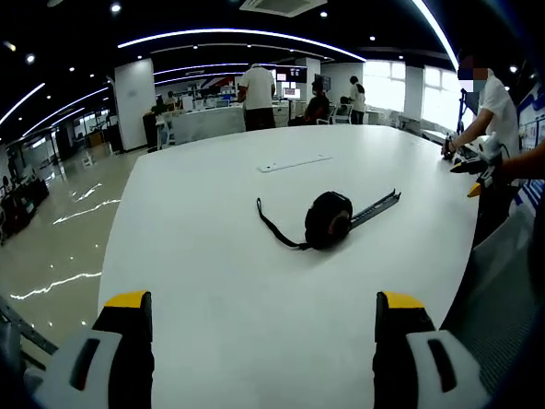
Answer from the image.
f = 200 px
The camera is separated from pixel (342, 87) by 562 centimeters.
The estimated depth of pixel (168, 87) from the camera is 478 centimeters.
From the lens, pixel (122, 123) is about 369 centimeters away.
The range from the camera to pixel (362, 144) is 95 centimeters.
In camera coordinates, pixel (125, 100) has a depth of 348 centimeters.
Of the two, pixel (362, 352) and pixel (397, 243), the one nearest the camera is pixel (362, 352).
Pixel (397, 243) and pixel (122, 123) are 585 centimeters apart.
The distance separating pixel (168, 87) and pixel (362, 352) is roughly 701 centimeters.
